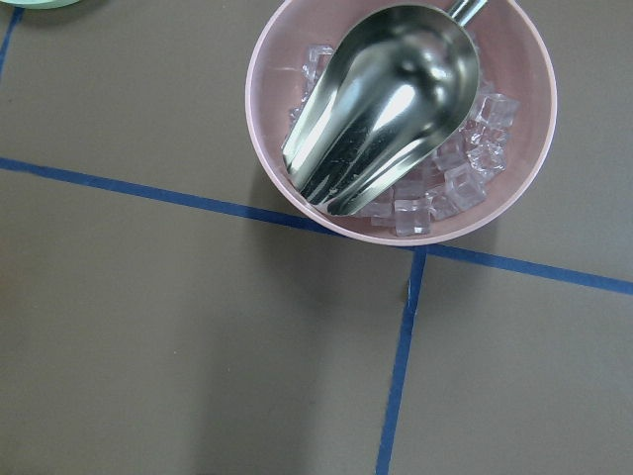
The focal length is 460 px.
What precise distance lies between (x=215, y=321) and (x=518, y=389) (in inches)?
9.68

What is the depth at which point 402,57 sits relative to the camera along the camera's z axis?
309 millimetres

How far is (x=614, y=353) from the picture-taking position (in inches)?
14.07

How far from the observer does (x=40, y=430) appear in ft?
1.20

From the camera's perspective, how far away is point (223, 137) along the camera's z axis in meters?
0.40

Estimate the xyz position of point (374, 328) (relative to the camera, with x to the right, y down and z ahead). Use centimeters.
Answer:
(4.5, 7.4, 36.7)

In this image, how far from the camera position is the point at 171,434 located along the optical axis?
0.36 m

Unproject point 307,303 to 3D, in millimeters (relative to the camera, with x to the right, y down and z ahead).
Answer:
(-9, 55, 372)

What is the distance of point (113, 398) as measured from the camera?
0.37m

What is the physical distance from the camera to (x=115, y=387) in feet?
1.21

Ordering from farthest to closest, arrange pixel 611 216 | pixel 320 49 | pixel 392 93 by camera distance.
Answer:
pixel 611 216 > pixel 320 49 > pixel 392 93

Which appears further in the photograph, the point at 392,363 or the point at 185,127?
the point at 185,127

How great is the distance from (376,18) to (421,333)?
0.773ft

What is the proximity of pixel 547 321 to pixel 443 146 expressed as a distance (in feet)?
0.54

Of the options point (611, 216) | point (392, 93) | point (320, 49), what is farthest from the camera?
point (611, 216)

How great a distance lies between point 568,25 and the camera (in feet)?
1.31

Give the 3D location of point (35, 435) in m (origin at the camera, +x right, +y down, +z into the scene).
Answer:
(-0.226, 0.160, 0.364)

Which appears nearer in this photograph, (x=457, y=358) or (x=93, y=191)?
(x=457, y=358)

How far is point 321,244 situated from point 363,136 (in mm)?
103

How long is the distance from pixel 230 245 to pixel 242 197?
4.2cm

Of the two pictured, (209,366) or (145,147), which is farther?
(145,147)

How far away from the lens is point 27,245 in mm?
388

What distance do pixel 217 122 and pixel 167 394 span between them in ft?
0.76
